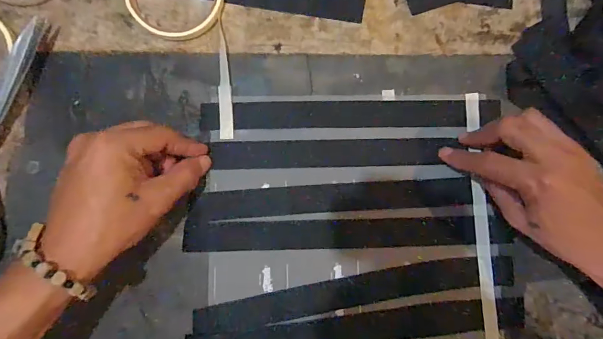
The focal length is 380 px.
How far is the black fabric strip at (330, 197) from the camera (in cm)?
34.7
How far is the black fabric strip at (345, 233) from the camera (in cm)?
34.5
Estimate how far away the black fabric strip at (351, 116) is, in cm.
36.0
